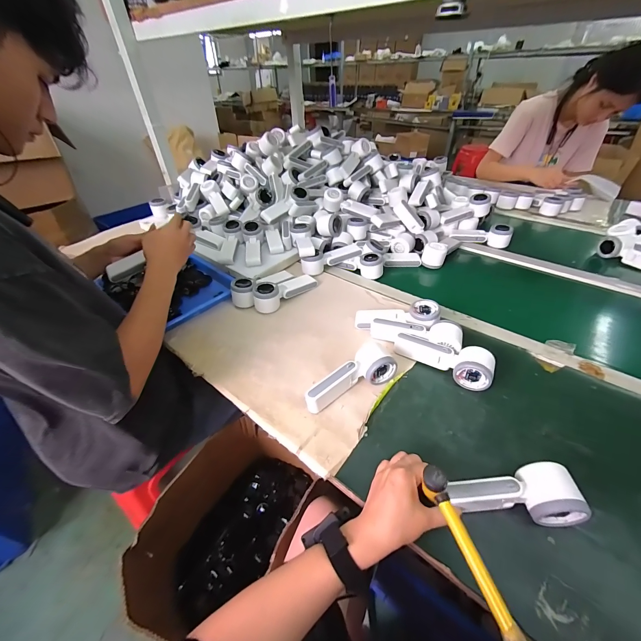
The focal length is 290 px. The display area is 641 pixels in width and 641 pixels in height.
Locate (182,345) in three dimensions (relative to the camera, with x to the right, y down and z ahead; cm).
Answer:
(-28.0, 5.1, 59.4)

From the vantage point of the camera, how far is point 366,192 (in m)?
0.940

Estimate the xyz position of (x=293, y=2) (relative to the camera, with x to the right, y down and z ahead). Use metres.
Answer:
(-0.107, -1.241, 1.147)

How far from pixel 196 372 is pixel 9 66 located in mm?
490

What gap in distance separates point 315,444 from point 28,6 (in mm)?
679

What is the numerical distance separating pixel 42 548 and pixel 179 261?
109.9cm

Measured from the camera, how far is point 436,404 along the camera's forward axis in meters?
0.478

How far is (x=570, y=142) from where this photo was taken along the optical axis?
1.275 meters

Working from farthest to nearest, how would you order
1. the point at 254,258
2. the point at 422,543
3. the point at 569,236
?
the point at 569,236 > the point at 254,258 > the point at 422,543

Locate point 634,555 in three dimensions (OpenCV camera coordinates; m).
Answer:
(0.351, 0.262, 0.328)

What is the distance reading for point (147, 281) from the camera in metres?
0.519

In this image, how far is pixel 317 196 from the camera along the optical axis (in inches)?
35.98

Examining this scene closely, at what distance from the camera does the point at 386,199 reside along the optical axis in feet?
3.128

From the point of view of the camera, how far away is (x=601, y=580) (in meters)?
0.310

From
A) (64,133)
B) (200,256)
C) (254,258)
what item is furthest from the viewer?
(64,133)

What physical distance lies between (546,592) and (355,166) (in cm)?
104.7

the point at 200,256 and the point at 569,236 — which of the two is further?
the point at 569,236

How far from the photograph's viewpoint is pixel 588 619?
0.292 m

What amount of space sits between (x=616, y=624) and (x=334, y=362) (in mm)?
437

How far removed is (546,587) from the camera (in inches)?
12.24

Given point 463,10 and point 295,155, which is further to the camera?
point 295,155

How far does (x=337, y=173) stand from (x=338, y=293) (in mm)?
481

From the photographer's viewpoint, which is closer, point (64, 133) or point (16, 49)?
point (16, 49)
